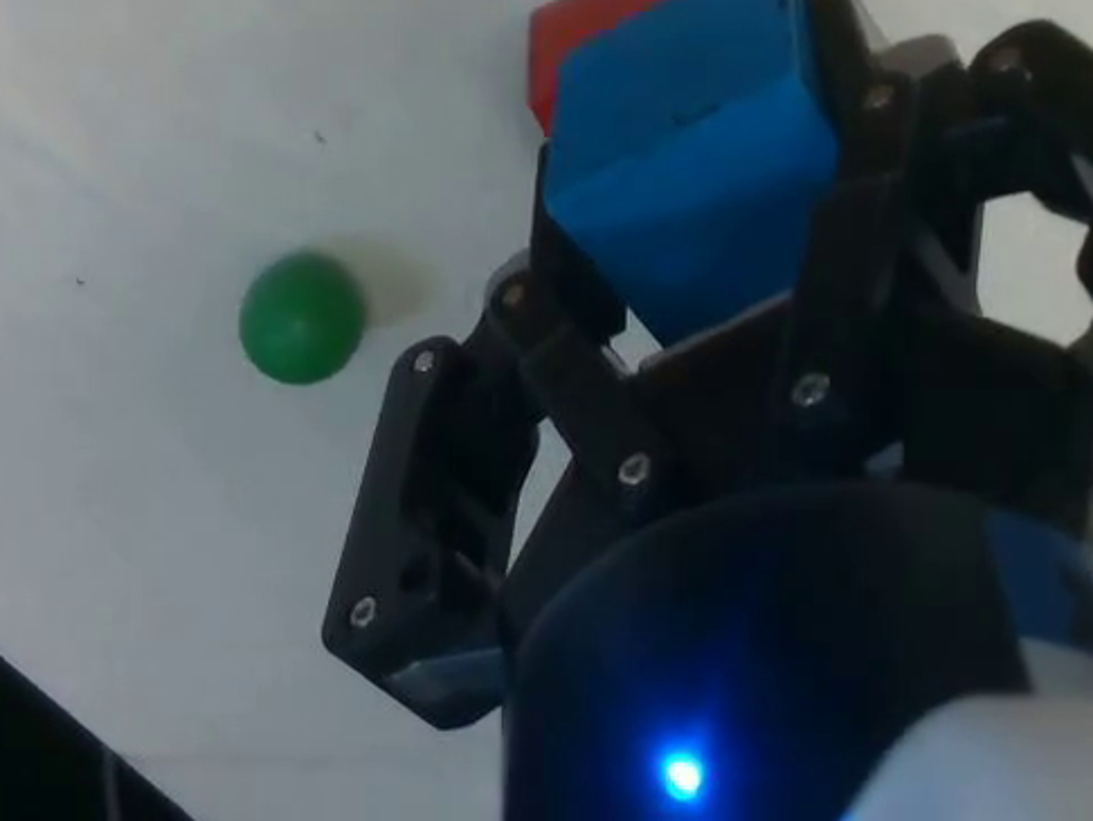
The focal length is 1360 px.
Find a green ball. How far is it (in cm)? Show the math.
Position in the image: (300, 316)
Opposite edges: (256, 366), (350, 272)
Apparent span = sqrt((350 - 256)**2 + (366 - 272)**2) = 133 px
Actual span ~ 4.5 cm
Depth = focal length * actual span / apparent span = 1360 * 4.5 / 133 = 46.0 cm
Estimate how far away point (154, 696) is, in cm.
67.2
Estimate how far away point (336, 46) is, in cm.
42.8
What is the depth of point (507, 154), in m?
0.45
